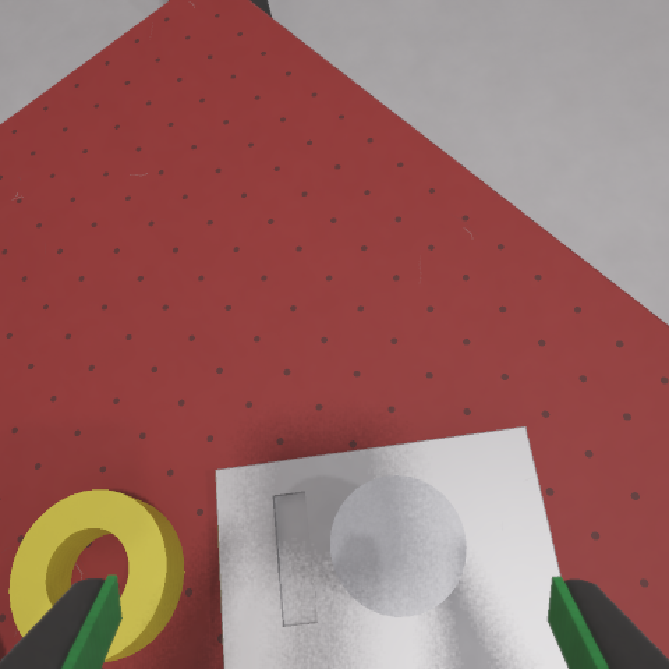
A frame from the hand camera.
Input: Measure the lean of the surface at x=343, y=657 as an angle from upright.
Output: 90 deg
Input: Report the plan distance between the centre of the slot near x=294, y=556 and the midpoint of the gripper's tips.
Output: 0.035 metres
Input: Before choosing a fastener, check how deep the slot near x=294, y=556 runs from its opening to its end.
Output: 0.003 metres
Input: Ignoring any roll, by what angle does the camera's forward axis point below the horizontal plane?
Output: 66 deg
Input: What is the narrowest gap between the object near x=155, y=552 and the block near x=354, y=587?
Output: 0.020 metres
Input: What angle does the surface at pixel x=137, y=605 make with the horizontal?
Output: 0 deg
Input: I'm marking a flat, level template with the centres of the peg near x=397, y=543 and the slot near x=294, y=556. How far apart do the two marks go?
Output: 0.038 metres
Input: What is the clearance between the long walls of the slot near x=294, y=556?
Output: 0.012 metres
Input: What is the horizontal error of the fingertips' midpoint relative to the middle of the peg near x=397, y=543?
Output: 0.016 metres
